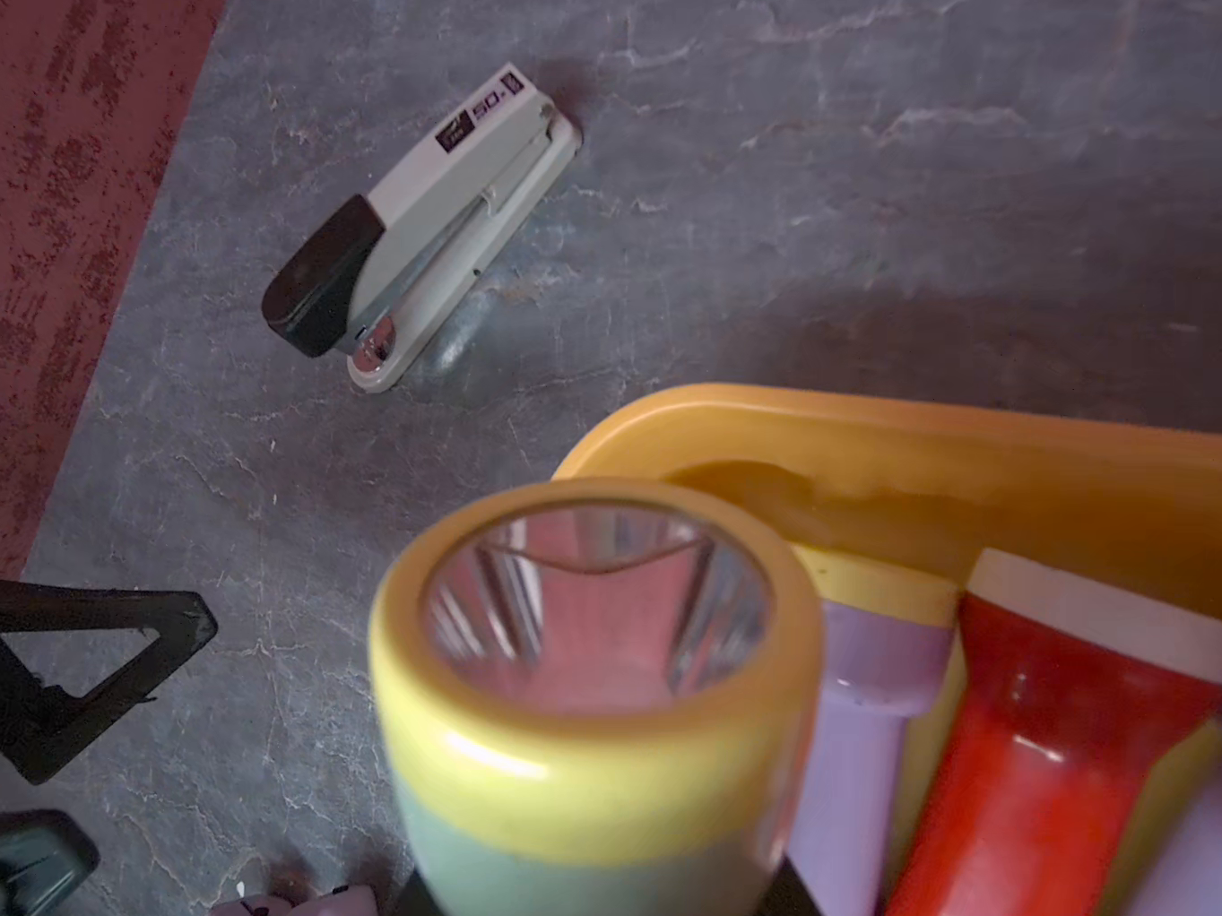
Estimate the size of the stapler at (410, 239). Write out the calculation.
True size ~ 14.0 cm
Edge pixels: (313, 355), (537, 89)
Size in the image = sqrt((537 - 313)**2 + (355 - 89)**2) = 348 px
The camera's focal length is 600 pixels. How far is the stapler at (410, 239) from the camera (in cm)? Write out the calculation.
Distance = focal length * true size / size in the image = 600 * 14.0 / 348 = 24.1 cm
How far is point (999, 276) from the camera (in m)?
0.182
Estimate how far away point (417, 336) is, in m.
0.287
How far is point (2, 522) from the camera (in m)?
0.496
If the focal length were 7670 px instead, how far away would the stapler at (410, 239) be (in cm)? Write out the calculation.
Distance = focal length * true size / size in the image = 7670 * 14.0 / 348 = 308.6 cm
